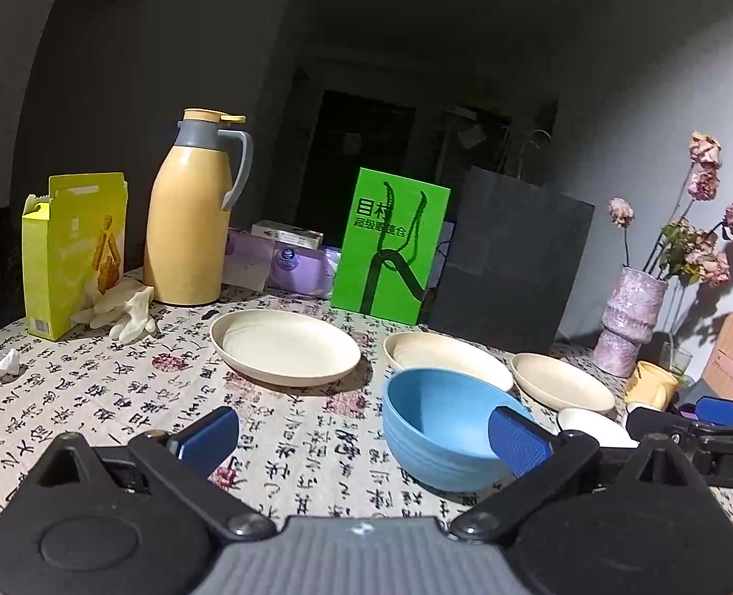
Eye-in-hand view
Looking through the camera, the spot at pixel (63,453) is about 70 millimeters away.
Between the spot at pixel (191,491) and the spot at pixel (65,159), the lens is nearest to the spot at pixel (191,491).
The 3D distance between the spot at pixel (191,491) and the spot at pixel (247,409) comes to 336 millimeters.
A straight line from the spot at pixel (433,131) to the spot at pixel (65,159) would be 4163 millimeters long.
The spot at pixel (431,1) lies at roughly 2752 millimeters from the camera.
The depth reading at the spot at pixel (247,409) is 382 millimeters.
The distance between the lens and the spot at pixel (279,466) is 312 millimeters.
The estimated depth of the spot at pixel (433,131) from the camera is 4655 millimeters.
